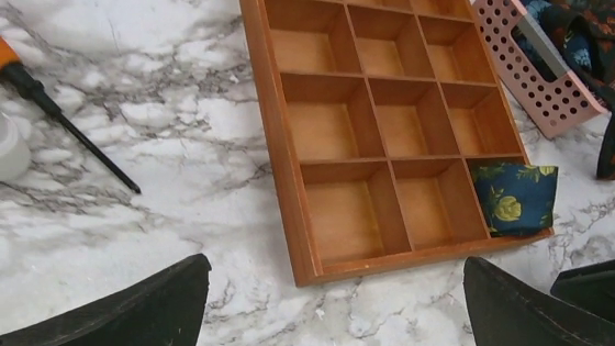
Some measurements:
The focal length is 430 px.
> Give the straight-line distance between the orange-handled screwdriver and the tool tip.
A) 0.293 m
B) 0.061 m
C) 0.133 m
A)
